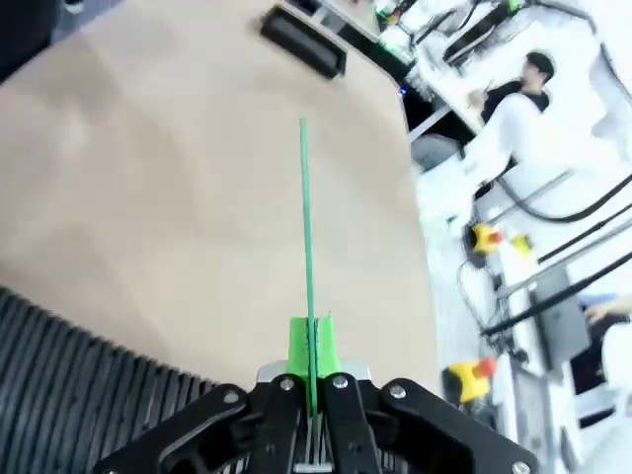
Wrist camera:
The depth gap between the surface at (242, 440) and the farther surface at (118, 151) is 19 centimeters.
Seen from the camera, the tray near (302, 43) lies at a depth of 58 centimeters.
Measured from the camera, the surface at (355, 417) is 9 centimeters away.
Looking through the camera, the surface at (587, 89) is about 263 centimeters away.
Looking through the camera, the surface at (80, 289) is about 22 centimeters away.
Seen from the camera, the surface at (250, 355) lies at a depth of 28 centimeters.
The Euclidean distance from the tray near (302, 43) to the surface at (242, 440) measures 64 centimeters.
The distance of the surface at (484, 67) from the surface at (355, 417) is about 491 centimeters.
